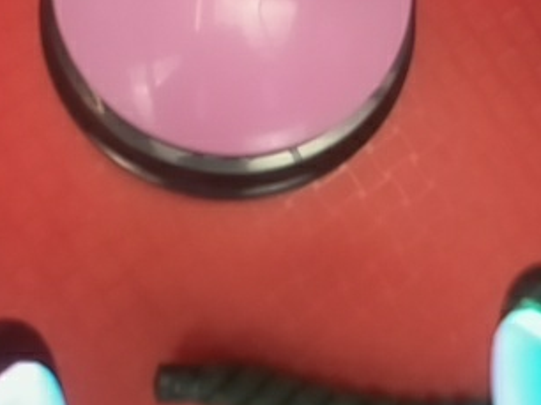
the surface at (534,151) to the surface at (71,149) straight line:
11.4 centimetres
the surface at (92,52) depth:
10.4 centimetres
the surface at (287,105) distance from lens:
10.7 centimetres
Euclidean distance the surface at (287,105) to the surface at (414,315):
6.7 centimetres
